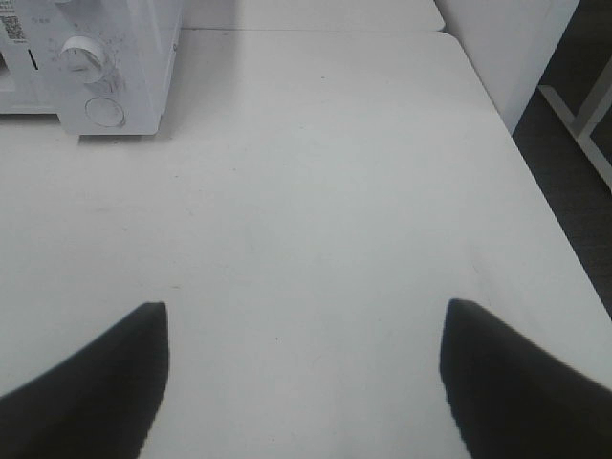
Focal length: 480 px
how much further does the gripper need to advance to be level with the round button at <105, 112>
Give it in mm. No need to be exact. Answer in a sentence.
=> The round button at <105, 112> lies ahead of the gripper tips, along the gripper axis, by 382 millimetres.
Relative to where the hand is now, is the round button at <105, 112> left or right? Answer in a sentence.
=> Relative to my fingers, the round button at <105, 112> is on my left.
